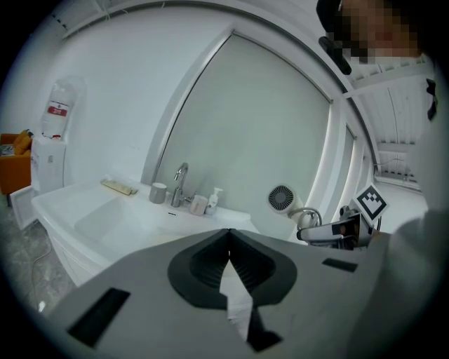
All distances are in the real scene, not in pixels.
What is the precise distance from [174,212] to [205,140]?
1.725ft

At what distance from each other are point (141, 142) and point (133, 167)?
0.161 meters

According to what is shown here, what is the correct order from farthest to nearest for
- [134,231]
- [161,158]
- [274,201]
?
[161,158] → [134,231] → [274,201]

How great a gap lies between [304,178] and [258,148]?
0.663 metres

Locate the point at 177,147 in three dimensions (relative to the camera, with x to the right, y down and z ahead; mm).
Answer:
(-350, -217, 703)

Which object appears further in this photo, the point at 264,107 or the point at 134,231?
the point at 264,107

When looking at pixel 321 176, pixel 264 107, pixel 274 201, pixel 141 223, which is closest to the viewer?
pixel 274 201

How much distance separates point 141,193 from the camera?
0.519m

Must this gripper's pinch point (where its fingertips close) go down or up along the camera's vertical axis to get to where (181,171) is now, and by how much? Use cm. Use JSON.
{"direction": "up", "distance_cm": 7.7}

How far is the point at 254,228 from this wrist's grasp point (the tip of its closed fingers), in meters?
0.619

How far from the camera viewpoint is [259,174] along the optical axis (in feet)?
2.839

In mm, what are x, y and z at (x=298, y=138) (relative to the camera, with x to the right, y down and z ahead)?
(730, -401, 918)

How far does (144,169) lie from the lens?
556mm

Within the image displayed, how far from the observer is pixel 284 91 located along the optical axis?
821 mm

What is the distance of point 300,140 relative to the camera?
92.7 cm

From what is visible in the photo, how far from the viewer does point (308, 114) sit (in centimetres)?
91.9

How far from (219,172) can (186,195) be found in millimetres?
300

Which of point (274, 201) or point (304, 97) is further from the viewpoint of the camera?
point (304, 97)

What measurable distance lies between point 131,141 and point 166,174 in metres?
0.322

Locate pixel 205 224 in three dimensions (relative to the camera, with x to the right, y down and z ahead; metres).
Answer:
(-0.119, 0.262, 0.553)

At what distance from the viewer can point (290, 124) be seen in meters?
0.879

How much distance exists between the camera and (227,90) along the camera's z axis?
717mm

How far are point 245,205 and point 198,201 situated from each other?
0.471 metres

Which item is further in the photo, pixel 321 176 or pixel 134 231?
pixel 321 176

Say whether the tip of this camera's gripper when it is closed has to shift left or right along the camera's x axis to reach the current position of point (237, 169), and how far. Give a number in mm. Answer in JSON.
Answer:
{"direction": "right", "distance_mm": 71}

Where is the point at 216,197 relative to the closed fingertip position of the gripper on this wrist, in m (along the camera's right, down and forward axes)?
(-0.064, 0.062, 0.502)

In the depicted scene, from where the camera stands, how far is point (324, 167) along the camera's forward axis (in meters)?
0.984
